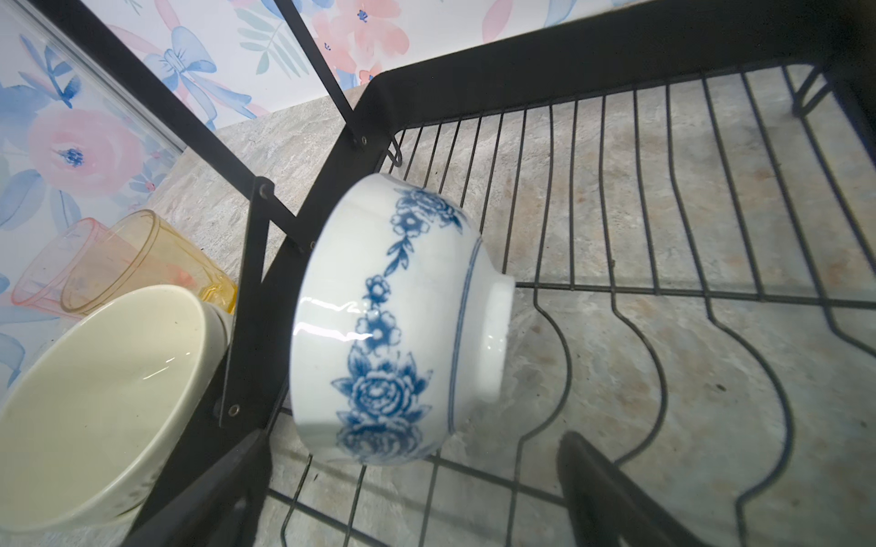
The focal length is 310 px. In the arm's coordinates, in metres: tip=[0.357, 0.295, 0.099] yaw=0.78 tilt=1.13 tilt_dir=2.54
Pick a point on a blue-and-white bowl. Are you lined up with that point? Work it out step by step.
Blue-and-white bowl: at (393, 322)
Spot straight below the gripper: (410, 449)
Gap right in the picture ~ 0.006 m (as if seen from straight overhead; perspective puts the point's pixel left of the landing spot)
Gap up in the picture ~ 0.025 m
Picture right, in the arm's axes = (cos(yaw), sin(yaw)) = (cos(0.78), sin(0.78)) = (0.711, 0.703)
Picture up, in the arm's axes = (-sin(yaw), cos(yaw)) = (-0.703, 0.711)
Move = gap right * picture right + gap up * picture up = 0.006 * (0.711, 0.703) + 0.025 * (-0.703, 0.711) = (-0.013, 0.022) m
Target = tip + move = (0.357, 0.295) + (-0.013, 0.022) = (0.344, 0.317) m
Distance to move = sqrt((-0.013)**2 + 0.022**2) = 0.026 m
Lined up (within 0.02 m)? 0.026 >= 0.02, so no
